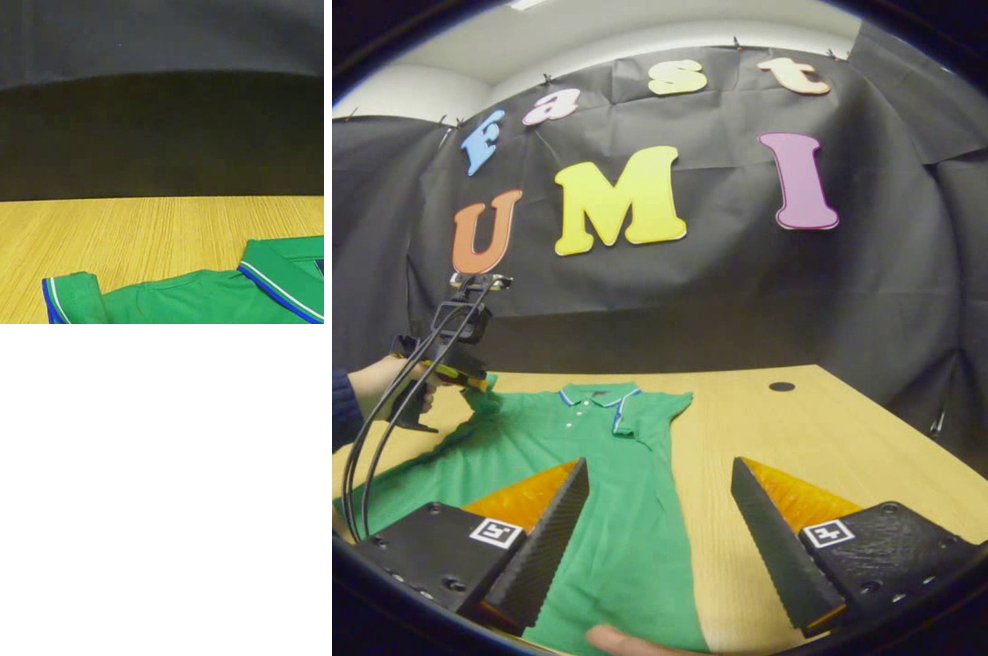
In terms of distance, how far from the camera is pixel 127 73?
282mm

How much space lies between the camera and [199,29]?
10.32 inches

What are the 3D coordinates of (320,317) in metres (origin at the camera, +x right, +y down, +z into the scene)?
(0.114, 0.110, 0.154)

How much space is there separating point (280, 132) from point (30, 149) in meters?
0.276

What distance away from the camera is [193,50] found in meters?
0.269

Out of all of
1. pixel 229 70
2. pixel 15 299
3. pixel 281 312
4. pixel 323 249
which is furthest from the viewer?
pixel 229 70

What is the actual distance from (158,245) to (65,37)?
0.255 meters

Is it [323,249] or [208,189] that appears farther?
[208,189]

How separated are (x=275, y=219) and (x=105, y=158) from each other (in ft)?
0.646

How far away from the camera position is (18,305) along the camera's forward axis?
186mm

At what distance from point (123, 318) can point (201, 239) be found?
0.382 ft

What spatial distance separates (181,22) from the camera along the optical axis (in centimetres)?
26.1

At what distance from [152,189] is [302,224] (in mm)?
172

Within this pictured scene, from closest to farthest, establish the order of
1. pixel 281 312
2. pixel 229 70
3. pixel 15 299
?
pixel 281 312 < pixel 15 299 < pixel 229 70

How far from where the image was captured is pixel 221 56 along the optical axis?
26.9 centimetres

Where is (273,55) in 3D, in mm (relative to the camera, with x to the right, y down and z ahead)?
(110, -124, 262)

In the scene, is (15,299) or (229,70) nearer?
(15,299)

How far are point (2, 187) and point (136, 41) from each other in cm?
26.4

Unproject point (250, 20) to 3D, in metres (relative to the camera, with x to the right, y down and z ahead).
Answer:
(0.088, -0.163, 0.253)

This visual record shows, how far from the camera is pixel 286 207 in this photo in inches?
12.04

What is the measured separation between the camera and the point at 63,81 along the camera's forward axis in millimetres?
288

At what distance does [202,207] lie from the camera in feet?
1.047
